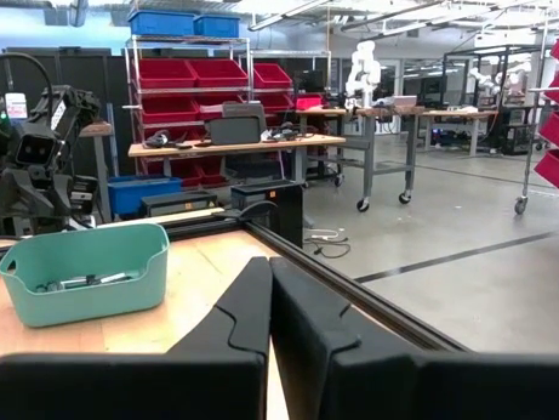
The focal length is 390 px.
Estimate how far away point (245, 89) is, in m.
3.532
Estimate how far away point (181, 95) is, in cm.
325.5
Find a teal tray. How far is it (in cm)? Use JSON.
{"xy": [106, 250], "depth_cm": 58.3}
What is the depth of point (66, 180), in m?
0.525
